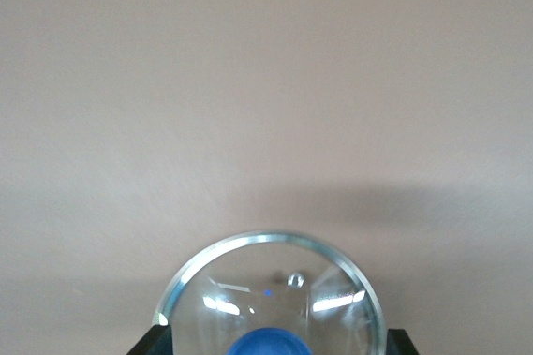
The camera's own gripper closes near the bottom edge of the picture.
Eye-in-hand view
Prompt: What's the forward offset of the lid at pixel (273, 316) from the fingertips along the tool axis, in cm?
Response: Looks like 10.6 cm.

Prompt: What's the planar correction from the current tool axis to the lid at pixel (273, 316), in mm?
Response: Shift 11 mm left and 25 mm down.

